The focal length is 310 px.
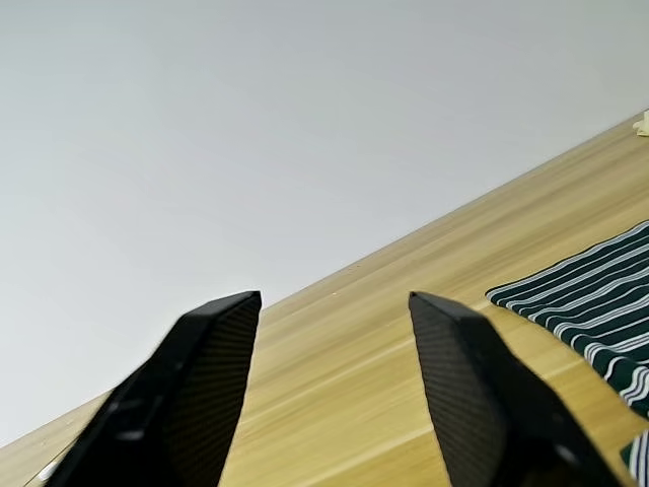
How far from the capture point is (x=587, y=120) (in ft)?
1.93

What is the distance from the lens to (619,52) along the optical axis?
0.56 m

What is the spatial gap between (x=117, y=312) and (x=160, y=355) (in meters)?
0.74

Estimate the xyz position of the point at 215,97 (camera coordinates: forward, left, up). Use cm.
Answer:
(55.7, 20.5, 30.0)

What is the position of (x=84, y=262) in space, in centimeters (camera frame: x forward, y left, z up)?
(63.1, 50.0, 0.2)

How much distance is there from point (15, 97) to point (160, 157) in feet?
0.88

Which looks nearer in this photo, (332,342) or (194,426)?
(194,426)

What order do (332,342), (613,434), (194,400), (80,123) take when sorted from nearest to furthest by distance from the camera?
(194,400), (613,434), (332,342), (80,123)

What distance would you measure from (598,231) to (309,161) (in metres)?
0.46

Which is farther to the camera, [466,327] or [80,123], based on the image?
[80,123]

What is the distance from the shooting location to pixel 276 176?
0.60 m

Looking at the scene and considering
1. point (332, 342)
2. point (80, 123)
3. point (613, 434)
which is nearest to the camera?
point (613, 434)

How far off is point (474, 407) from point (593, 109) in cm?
78.0

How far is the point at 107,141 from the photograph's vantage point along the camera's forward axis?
564 millimetres

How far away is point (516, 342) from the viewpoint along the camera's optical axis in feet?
0.86

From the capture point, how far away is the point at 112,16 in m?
0.51

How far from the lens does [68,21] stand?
50.9 cm

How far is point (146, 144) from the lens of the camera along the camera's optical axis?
1.871 ft

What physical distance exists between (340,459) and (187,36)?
2.169 ft

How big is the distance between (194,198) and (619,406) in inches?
25.58

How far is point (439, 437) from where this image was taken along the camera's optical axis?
79mm

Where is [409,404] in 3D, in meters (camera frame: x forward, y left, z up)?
(0.261, -0.069, -0.120)
